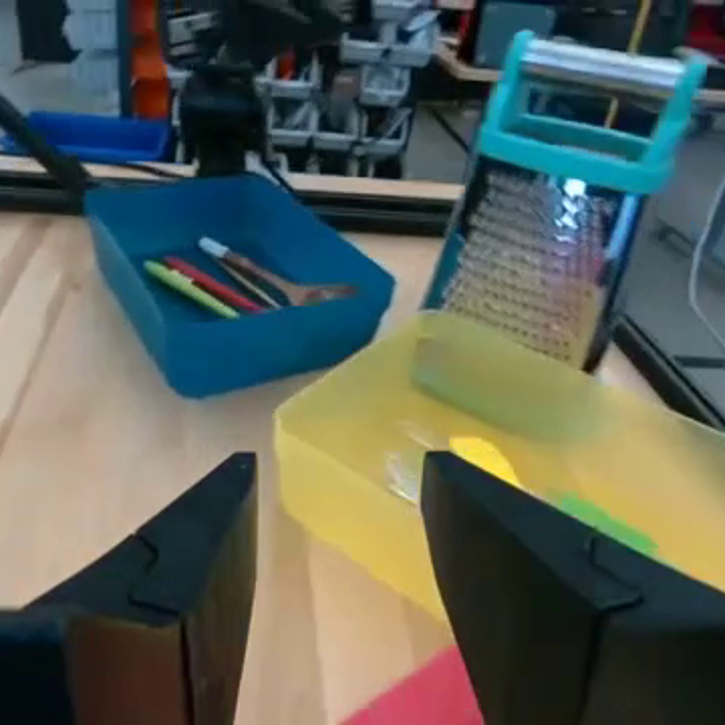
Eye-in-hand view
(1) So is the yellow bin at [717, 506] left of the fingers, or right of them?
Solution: right
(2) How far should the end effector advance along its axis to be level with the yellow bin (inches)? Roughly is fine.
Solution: 9
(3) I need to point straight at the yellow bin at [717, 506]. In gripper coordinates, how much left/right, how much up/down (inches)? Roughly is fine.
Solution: 10 right / 6 down
